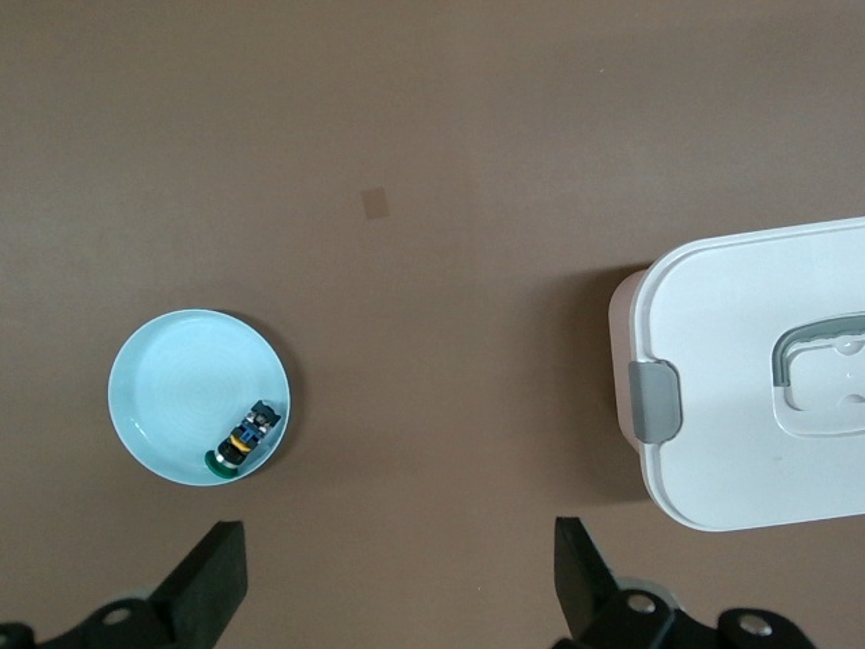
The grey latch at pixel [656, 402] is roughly 0.036 m across.
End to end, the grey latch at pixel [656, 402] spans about 0.062 m.
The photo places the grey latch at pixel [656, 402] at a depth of 0.401 m.
